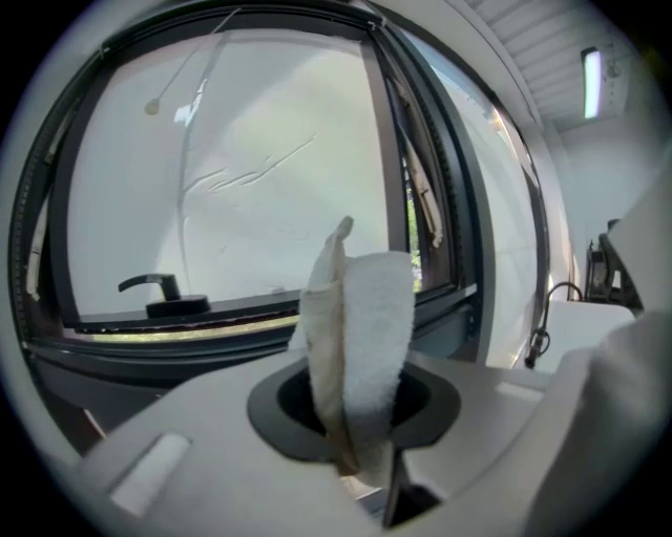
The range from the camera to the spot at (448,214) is 19 cm.
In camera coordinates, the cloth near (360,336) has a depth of 6 cm.
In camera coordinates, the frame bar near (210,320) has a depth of 14 cm.
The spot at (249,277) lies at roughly 20 cm from the camera.
